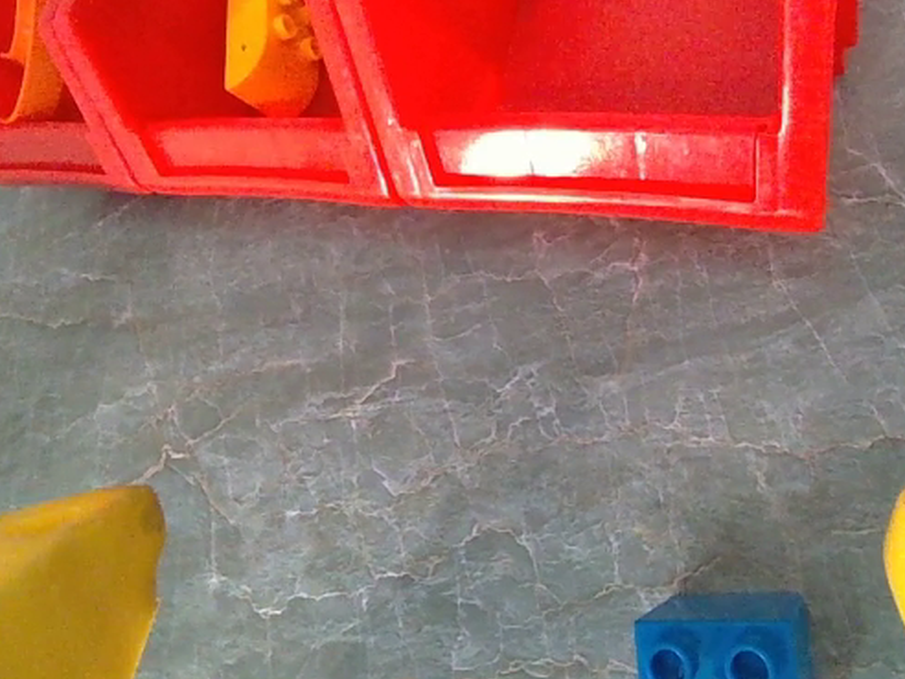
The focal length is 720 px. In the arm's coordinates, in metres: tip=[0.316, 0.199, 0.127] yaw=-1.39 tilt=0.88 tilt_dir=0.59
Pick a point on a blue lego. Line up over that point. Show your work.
Blue lego: pixel (723, 650)
Spot straight below the gripper: (710, 511)
Gap right in the image ≈ 0.008 m
Gap up in the image ≈ -0.026 m
Image right, in the arm's axes = (cos(yaw), sin(yaw)) = (cos(-1.39), sin(-1.39)) = (0.180, -0.984)
Image up, in the arm's axes = (-sin(yaw), cos(yaw)) = (0.984, 0.180)
Move = gap right × image right + gap up × image up = 0.008 × (0.180, -0.984) + (-0.026) × (0.984, 0.180) = (-0.024, -0.013) m
Target = tip + move = (0.316, 0.199) + (-0.024, -0.013) = (0.292, 0.186) m
Distance to move = √((-0.024)² + (-0.013)²) = 0.027 m
Lined up already (within 0.02 m)? 0.027 ≥ 0.02, so no
